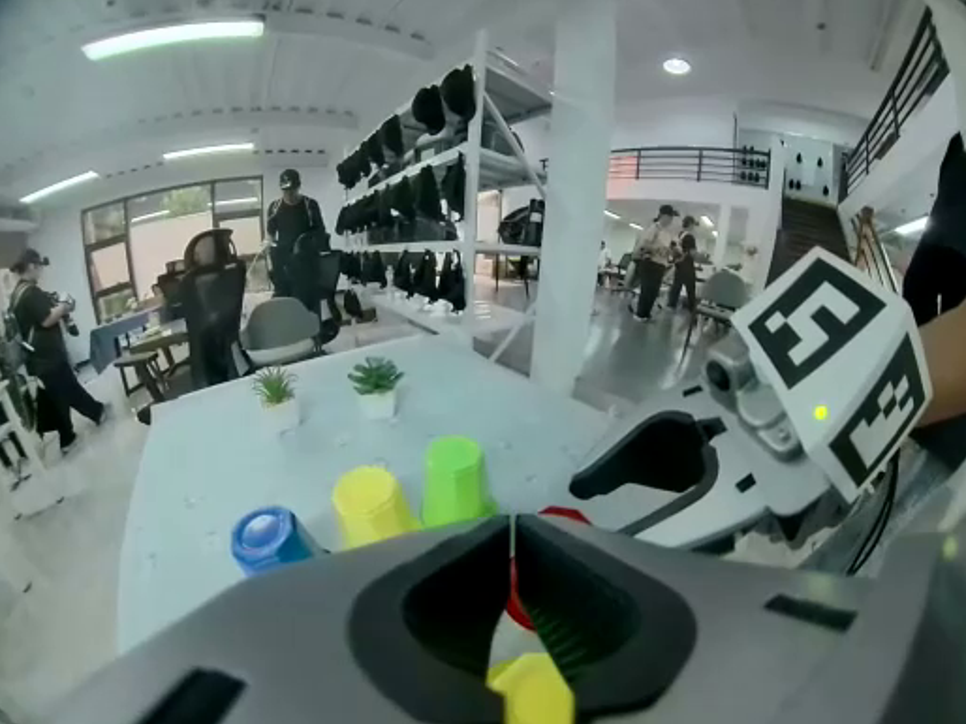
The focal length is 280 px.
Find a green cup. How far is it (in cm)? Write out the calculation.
Location: (455, 467)
Endpoints: (425, 484), (484, 472)
Size in pixels = √((484 - 425)² + (484 - 472)²) = 60 px
Real size ≈ 4.9 cm
Distance from the camera = focal length · real size / size in pixels = 280 · 4.9 / 60 = 22.9 cm
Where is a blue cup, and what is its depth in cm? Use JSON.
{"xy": [267, 540], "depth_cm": 12.9}
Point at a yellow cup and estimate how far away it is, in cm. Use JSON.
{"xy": [367, 497], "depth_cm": 17.7}
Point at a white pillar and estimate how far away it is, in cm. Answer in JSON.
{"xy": [579, 230], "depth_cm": 126.6}
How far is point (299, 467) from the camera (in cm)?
28.6
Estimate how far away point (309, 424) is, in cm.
36.1
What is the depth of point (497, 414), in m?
0.426
